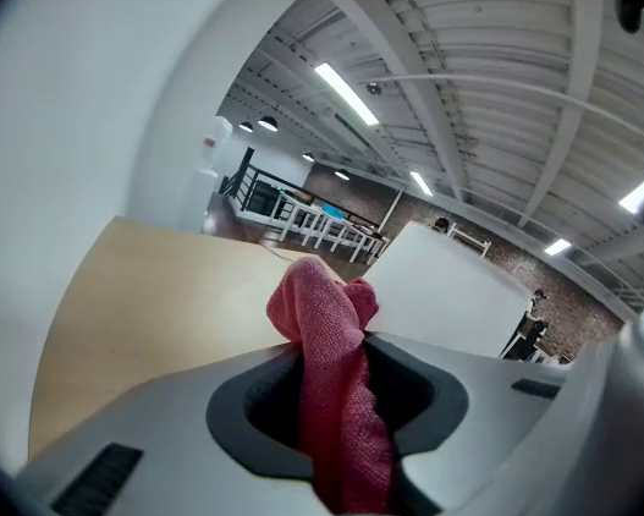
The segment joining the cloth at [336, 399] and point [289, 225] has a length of 341cm.
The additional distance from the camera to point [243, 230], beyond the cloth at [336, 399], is 290cm.
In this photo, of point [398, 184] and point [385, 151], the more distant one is point [398, 184].
